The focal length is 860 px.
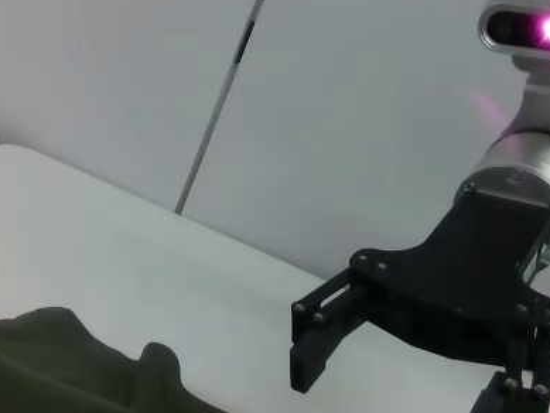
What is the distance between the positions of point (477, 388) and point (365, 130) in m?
0.251

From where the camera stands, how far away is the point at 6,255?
24.58 inches

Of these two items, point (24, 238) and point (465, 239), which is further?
point (24, 238)

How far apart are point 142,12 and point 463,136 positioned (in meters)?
0.321

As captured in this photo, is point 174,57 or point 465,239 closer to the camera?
point 465,239

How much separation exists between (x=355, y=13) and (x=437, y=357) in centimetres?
31.6

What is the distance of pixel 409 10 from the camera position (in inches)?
30.51

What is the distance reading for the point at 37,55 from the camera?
2.771 ft

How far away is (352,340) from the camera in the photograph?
0.736 m

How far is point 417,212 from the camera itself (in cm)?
82.6

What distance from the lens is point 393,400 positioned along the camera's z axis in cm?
65.8

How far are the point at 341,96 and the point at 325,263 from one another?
0.166 m

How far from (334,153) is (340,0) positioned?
0.461 feet

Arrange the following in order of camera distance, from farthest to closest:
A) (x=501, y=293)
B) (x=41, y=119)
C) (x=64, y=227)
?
(x=41, y=119) > (x=64, y=227) > (x=501, y=293)

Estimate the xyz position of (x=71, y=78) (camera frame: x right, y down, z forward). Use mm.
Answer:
(-201, -127, 845)

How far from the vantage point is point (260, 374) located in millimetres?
613

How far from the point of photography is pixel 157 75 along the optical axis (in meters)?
0.830

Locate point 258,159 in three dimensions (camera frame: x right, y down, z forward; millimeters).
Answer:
(-16, -46, 836)

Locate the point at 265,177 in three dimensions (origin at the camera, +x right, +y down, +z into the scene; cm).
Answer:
(-1.0, -2.8, 84.0)

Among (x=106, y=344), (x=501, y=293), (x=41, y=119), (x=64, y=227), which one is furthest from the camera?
(x=41, y=119)

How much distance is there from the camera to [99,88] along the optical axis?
84.3cm

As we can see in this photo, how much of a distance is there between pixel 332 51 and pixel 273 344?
286 mm

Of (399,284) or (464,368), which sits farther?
(464,368)
